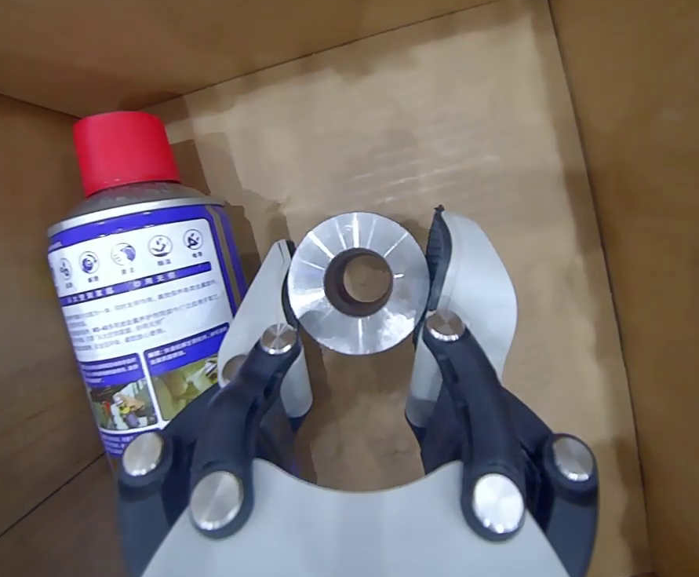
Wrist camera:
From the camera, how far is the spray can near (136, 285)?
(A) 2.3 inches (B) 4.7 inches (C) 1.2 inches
(B)

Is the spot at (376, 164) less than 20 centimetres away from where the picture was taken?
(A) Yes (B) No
(A)

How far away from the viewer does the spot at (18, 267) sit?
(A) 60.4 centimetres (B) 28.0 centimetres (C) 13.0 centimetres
(C)

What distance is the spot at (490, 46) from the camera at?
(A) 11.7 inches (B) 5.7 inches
(B)

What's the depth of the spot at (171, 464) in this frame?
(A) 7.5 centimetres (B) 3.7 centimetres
(A)

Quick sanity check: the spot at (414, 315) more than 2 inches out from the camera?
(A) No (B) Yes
(B)

